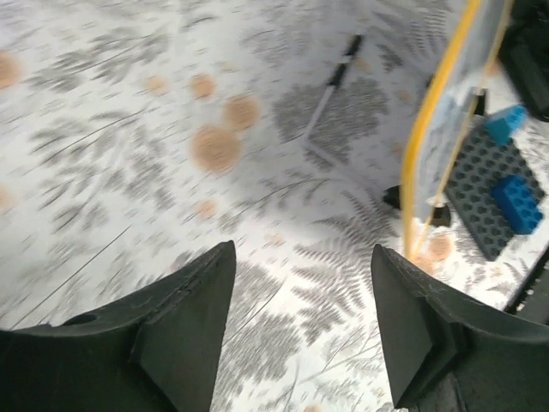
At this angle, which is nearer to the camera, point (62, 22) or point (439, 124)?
point (439, 124)

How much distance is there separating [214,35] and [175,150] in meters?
0.110

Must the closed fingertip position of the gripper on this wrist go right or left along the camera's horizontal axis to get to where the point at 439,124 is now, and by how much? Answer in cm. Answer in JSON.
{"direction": "right", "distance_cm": 8.0}

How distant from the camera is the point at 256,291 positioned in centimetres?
31.7

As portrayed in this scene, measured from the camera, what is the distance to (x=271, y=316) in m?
0.319

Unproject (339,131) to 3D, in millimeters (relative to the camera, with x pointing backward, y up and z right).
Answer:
(-359, 73, 64)

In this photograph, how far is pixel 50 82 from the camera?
0.941 feet

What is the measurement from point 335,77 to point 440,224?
0.181 metres

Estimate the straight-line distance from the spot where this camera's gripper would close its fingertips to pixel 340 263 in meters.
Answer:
0.205

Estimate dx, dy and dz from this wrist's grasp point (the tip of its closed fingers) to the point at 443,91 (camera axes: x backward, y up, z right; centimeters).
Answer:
(-2.6, 7.7, 7.1)

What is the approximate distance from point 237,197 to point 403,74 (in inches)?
9.11

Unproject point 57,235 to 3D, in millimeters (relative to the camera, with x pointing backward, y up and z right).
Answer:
(-278, -21, -154)

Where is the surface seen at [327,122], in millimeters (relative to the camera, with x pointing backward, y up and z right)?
(-355, 81, 52)

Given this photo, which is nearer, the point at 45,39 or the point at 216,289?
the point at 216,289

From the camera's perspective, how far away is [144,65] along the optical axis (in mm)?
309

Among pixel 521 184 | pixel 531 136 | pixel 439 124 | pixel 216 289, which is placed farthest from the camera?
pixel 531 136

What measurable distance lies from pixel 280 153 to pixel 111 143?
13.7 cm

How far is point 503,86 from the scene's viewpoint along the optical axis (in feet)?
1.448

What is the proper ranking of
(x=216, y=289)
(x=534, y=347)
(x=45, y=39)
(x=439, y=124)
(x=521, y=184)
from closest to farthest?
(x=534, y=347) → (x=216, y=289) → (x=439, y=124) → (x=45, y=39) → (x=521, y=184)

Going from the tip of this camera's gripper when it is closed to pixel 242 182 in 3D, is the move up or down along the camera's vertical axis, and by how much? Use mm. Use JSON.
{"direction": "up", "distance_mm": 41}

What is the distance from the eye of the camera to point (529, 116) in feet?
1.484

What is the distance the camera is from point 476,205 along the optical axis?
1.287 ft

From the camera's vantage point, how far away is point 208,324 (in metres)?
0.115

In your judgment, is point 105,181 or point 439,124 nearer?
point 439,124

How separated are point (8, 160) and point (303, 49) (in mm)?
258

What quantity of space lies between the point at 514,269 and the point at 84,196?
45.6cm

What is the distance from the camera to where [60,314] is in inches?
10.74
